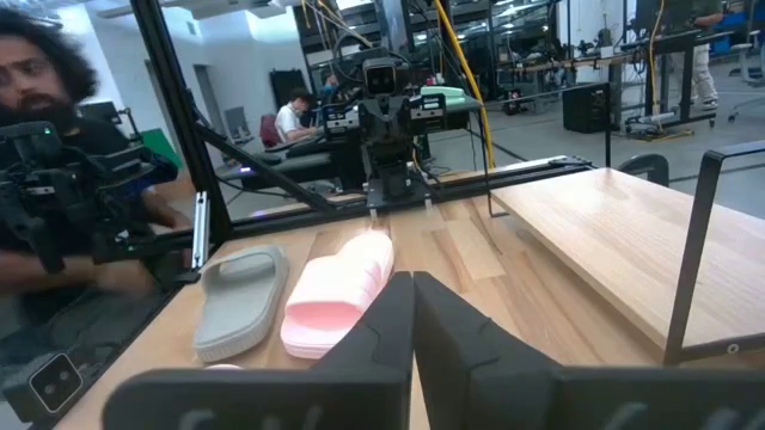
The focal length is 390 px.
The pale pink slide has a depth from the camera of 17 inches.
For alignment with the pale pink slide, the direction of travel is left.
